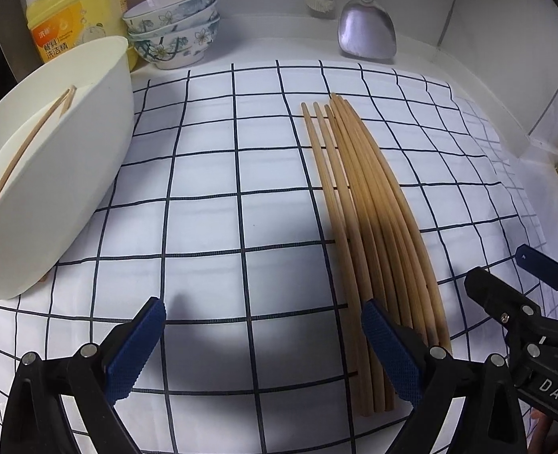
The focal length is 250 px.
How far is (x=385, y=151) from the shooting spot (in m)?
0.187

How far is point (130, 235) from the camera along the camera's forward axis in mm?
134

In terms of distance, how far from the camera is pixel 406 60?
1.048 feet

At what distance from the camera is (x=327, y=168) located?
0.169 meters

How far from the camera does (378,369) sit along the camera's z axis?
108mm

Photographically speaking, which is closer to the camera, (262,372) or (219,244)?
(262,372)

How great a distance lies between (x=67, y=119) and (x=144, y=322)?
10.4 cm

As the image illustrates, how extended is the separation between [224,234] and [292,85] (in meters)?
0.170

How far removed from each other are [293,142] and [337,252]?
9.2 centimetres

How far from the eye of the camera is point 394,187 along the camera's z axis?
0.542 ft

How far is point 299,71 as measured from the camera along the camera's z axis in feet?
0.717

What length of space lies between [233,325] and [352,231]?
8.8cm

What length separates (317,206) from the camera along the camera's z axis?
15.5 centimetres

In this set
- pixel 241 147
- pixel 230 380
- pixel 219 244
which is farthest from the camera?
pixel 241 147

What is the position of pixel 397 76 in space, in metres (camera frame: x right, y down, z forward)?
(0.143, -0.178, 0.227)

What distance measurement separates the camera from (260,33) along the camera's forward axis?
0.961 ft

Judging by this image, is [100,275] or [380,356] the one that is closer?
[380,356]

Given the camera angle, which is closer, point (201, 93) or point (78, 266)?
point (78, 266)

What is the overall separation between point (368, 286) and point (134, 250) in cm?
13.9

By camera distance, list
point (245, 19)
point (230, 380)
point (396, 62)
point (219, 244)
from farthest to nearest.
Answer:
1. point (396, 62)
2. point (245, 19)
3. point (219, 244)
4. point (230, 380)

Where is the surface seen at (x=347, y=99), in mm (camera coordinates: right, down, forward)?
(70, -127, 216)

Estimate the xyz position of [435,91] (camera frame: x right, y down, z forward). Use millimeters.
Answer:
(204, -174, 233)

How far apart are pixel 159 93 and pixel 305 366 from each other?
26.6 cm
